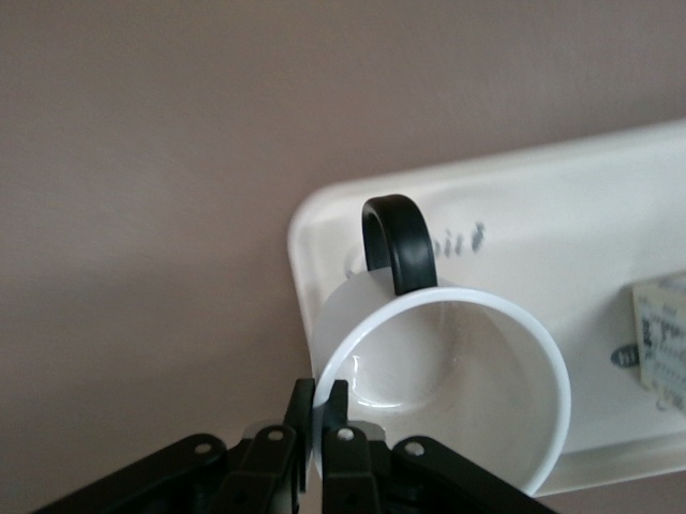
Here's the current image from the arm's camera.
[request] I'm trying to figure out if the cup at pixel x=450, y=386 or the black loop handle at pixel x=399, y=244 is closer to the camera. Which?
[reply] the black loop handle
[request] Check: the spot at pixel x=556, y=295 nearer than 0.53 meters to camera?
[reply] yes
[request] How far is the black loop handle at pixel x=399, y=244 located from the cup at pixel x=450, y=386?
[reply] about 100 millimeters
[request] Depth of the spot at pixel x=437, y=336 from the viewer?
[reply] about 206 millimeters
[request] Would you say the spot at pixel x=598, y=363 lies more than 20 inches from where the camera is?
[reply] no
